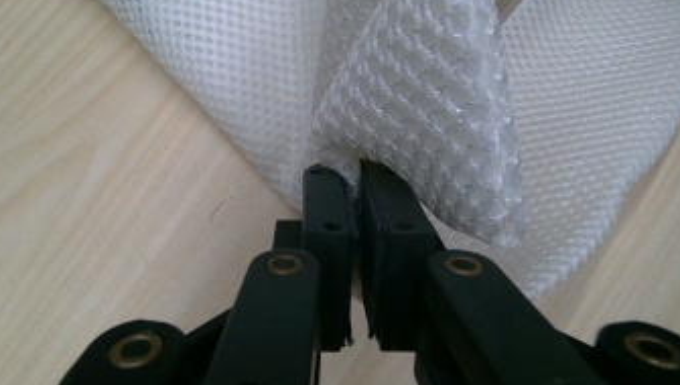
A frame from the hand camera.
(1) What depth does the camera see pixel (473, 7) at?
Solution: approx. 8.1 centimetres
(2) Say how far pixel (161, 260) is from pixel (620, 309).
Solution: approx. 16.5 centimetres
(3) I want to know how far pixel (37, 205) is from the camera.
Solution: approx. 16.5 centimetres
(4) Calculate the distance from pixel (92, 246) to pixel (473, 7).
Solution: approx. 15.3 centimetres
